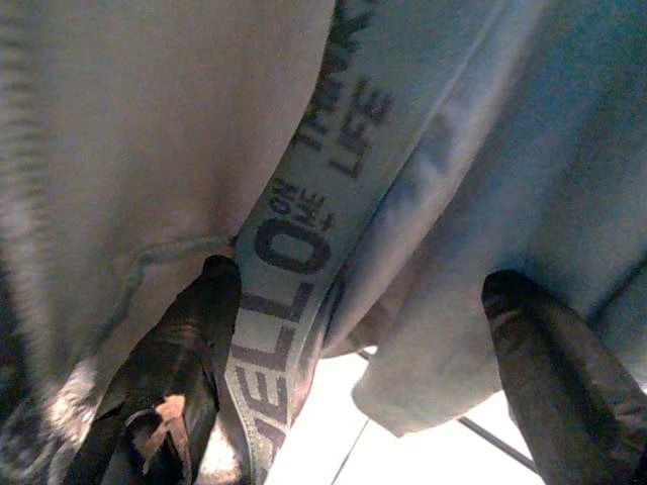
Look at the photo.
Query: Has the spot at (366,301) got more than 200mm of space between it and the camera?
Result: Nope.
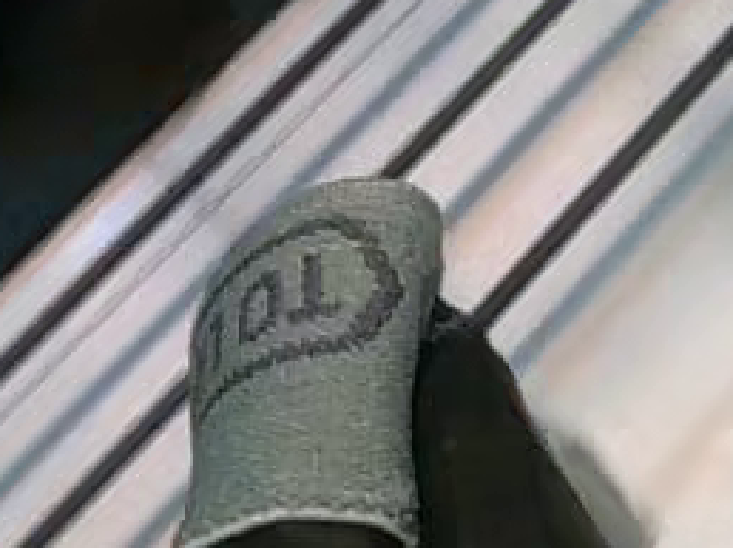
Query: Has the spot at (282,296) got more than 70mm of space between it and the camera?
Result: Yep.
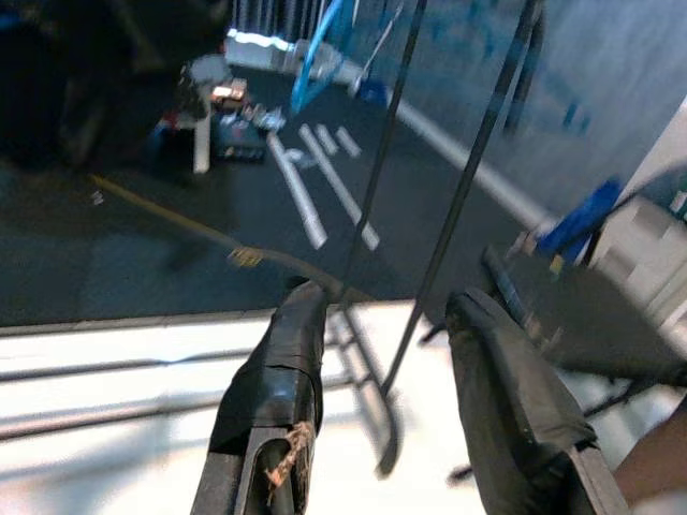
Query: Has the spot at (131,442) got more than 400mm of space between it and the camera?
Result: Yep.
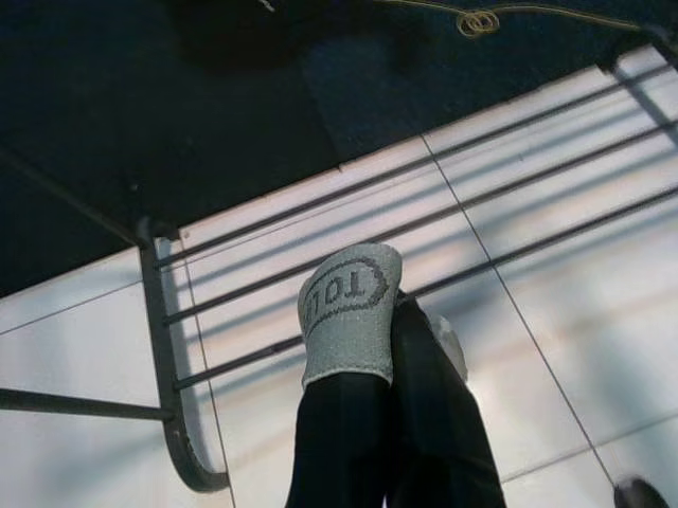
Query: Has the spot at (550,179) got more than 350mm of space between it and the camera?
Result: Yep.
